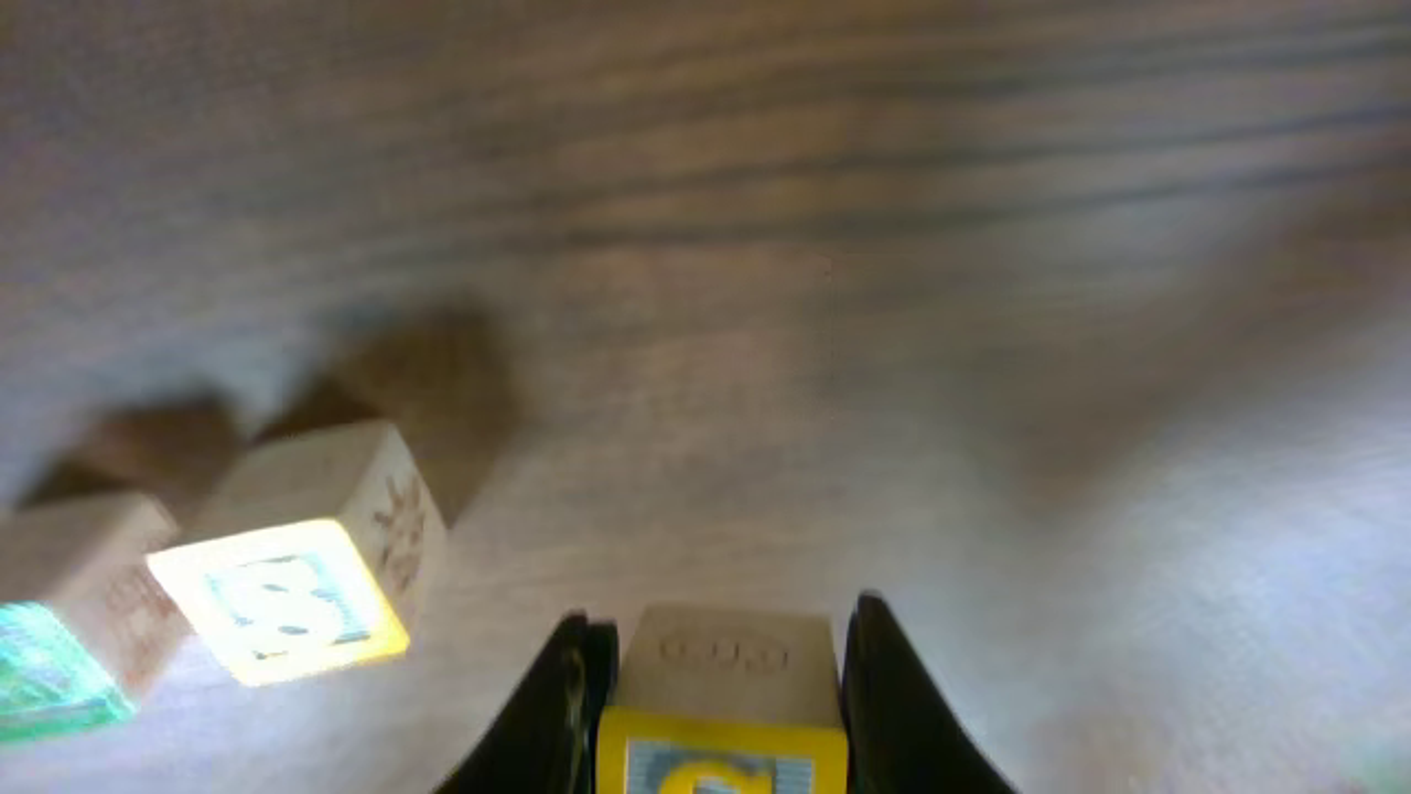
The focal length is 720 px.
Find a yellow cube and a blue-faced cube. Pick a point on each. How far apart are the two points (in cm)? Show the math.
Yellow cube: at (292, 581), depth ≈ 11.5 cm
Blue-faced cube: at (95, 629), depth ≈ 12.1 cm
Offset across the image ≈ 3.9 cm
Depth offset = 12.1 - 11.5 = 0.6 cm
Distance = sqrt(offset across the image^2 + depth offset^2) = sqrt(3.9^2 + 0.6^2) = 3.9 cm
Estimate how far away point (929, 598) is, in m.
0.172
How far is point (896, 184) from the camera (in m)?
0.123
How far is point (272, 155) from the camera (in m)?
0.113
